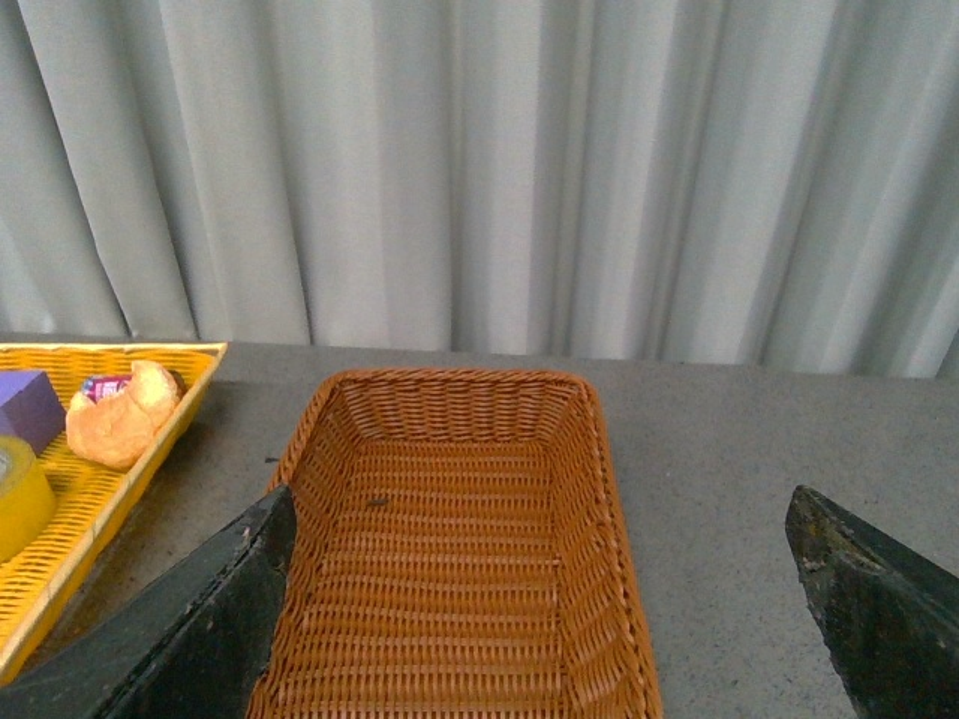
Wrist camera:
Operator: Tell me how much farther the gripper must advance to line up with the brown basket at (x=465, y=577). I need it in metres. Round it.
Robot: 0.21 metres forward.
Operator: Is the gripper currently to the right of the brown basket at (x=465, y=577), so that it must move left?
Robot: Yes
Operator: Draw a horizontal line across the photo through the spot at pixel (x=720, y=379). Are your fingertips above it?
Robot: No.
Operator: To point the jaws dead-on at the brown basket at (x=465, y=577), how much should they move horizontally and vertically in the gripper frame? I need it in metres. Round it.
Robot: 0.02 metres left, then 0.27 metres down.
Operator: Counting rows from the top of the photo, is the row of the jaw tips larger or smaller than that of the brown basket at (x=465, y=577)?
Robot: Smaller.
